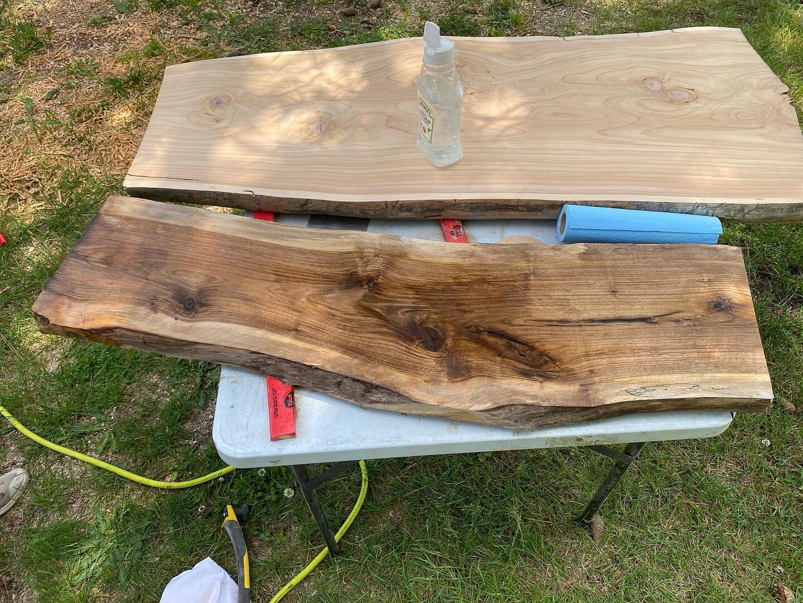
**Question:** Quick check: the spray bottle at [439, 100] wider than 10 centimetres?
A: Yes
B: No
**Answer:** B

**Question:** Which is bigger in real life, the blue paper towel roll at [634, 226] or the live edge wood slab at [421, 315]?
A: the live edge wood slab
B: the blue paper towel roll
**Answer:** A

